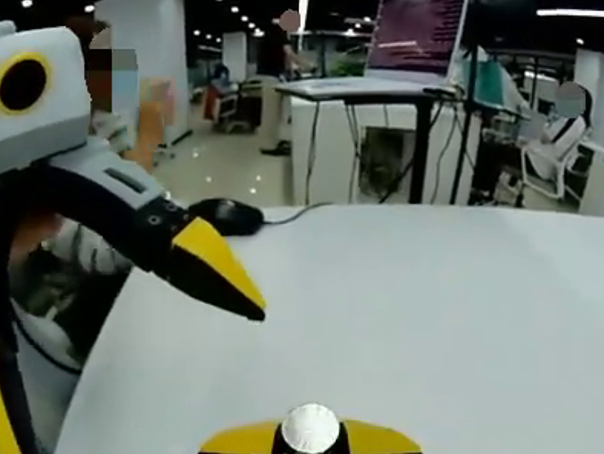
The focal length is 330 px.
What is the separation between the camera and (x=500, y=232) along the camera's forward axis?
406 mm

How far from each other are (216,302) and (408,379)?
154 millimetres

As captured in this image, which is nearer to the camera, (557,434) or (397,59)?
(557,434)

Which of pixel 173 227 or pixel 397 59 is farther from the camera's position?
pixel 397 59

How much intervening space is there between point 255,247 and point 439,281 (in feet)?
0.67

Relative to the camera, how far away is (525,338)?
0.751ft

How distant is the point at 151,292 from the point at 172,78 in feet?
14.05

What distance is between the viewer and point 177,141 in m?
4.25

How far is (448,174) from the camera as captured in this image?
6.131ft

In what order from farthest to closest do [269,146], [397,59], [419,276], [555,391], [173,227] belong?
[269,146], [397,59], [419,276], [555,391], [173,227]

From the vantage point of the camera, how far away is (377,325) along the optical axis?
0.25m

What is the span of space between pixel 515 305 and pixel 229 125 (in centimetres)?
489.0

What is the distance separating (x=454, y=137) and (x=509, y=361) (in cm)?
184.4

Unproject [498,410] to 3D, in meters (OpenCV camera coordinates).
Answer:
(0.140, 0.122, 0.170)

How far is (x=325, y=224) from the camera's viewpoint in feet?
1.36

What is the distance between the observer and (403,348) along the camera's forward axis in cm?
22.9

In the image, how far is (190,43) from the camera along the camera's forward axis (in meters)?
4.15

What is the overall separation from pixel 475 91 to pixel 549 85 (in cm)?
458.2

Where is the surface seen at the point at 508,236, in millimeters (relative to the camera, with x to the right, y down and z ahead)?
(292, 3, 396)

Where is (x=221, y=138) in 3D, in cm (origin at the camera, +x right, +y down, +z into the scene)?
(-115.0, -130.4, 451.2)

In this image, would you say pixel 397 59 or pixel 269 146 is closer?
pixel 397 59

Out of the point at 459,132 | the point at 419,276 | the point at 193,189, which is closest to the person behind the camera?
the point at 419,276

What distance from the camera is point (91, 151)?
0.14 metres
